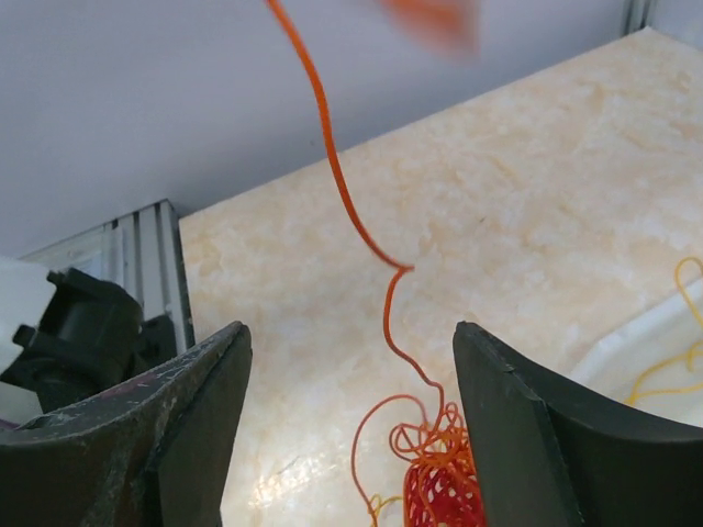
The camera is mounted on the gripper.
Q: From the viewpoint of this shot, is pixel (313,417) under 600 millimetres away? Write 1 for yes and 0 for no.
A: 1
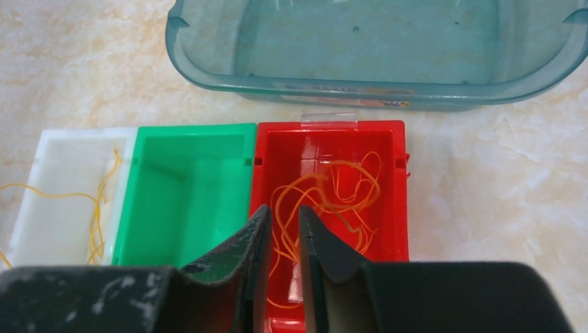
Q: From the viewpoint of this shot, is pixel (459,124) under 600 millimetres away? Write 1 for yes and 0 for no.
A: 1
